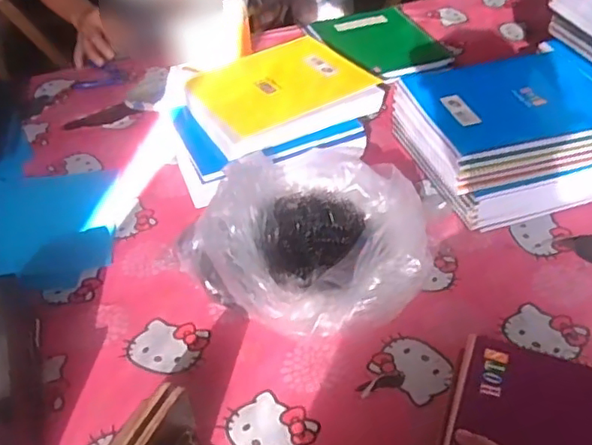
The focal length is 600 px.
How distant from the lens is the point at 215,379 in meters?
0.641

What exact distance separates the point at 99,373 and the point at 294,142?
1.342ft

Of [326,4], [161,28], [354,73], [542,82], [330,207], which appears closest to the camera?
[330,207]

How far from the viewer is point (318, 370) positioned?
0.644 m

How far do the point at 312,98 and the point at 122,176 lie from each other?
317mm

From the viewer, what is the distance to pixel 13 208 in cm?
87.7

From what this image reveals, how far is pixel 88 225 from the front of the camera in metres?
0.840

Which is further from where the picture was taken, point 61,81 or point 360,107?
point 61,81

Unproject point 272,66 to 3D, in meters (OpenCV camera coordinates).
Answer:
(-0.039, -0.255, 0.974)

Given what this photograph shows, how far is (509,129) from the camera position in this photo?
0.771 metres

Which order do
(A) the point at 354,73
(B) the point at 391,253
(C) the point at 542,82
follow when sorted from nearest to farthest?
1. (B) the point at 391,253
2. (C) the point at 542,82
3. (A) the point at 354,73

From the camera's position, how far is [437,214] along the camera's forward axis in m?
0.803

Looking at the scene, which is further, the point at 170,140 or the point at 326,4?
the point at 326,4

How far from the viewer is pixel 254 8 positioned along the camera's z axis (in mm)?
2256

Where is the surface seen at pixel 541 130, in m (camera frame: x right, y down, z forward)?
(0.316, -0.119, 0.769)

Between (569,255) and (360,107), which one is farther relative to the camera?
(360,107)

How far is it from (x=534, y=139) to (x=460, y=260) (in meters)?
0.178

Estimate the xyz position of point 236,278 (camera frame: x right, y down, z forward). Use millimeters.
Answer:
(-67, 63, 669)

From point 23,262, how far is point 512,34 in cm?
103.4

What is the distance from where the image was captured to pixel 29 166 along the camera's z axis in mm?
963

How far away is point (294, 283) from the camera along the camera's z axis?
0.690 metres

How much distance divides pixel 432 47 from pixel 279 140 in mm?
498
